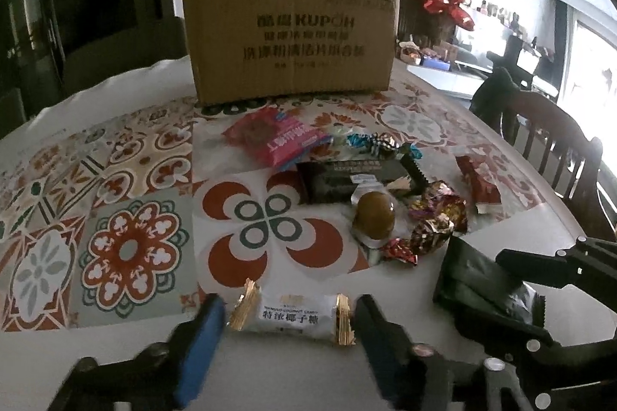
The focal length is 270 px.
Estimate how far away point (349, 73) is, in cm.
25.7
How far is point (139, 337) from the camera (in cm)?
11.1
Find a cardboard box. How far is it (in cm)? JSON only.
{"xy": [286, 29], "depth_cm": 20.3}
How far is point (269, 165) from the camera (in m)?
0.19
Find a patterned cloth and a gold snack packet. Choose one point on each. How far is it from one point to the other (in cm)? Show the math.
Patterned cloth: pixel (138, 216), depth ≈ 16.2 cm
Gold snack packet: pixel (322, 316), depth ≈ 11.4 cm
Gap across the image ≈ 12.9 cm
Depth gap = 16.2 − 11.4 = 4.8 cm
Total distance = √(gap across the image² + depth gap²) = √(12.9² + 4.8²) = 13.8 cm
